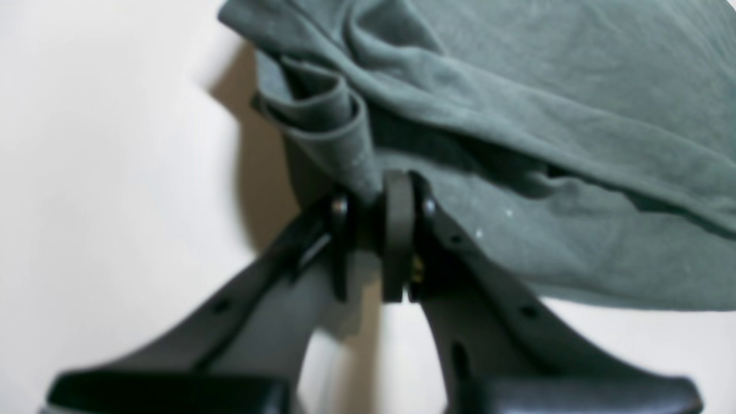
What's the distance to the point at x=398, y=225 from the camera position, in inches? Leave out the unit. 3.7
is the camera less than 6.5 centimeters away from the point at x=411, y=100 no
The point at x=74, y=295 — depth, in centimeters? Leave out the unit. 8.7
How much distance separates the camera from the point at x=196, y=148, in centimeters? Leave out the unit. 10.2
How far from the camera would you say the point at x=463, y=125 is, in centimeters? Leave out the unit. 12.1
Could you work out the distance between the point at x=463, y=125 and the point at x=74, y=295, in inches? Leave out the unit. 5.4
